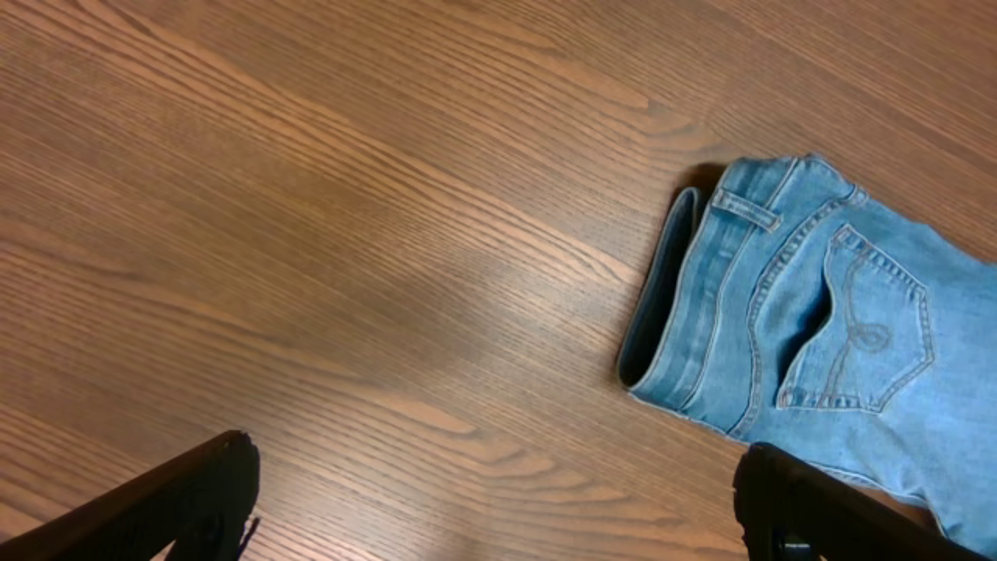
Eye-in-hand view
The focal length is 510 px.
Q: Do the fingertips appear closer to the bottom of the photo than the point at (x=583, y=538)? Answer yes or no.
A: No.
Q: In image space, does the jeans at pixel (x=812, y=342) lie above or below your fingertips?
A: The jeans at pixel (x=812, y=342) appears above the fingertips in the image.
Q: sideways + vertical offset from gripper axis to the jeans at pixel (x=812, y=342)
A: Aligning the claw with the jeans at pixel (x=812, y=342) in the tool frame takes 0.238 m to the right and 0.137 m down.
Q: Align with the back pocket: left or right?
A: In the photo, the back pocket is found to the right of the gripper.
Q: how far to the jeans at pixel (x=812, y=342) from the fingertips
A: The straight-line distance between the gripper tips and the jeans is 0.374 m.
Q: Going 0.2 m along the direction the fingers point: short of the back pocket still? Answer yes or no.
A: yes
